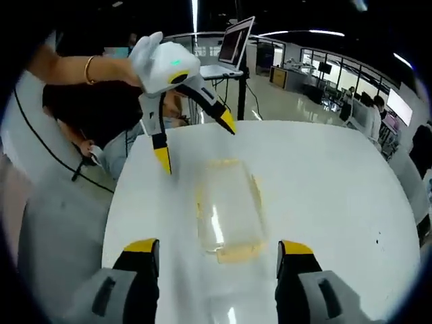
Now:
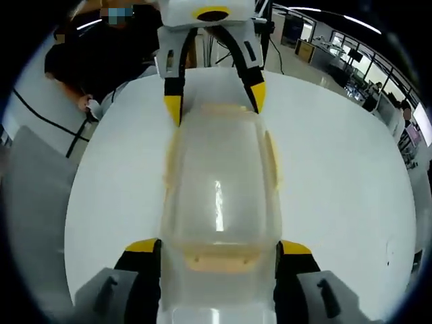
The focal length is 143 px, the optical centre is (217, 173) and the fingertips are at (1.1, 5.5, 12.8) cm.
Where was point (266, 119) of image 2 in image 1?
[251, 164]
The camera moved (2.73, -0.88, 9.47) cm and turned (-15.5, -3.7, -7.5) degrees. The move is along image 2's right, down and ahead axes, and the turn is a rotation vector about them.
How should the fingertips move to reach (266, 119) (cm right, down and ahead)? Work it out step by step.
Match in image 1: (251, 164)
Lens distortion: too large to triangulate
Depth ≈ 19.1 cm
Right of the camera ≈ 7.4 cm
Down from the camera ≈ -8.0 cm
Offset = (right, down, depth) − fingertips = (7.4, -8.0, 19.1) − (1.1, 5.5, 12.8) = (6.3, -13.5, 6.3) cm
Would the fingertips close on that exact spot? no
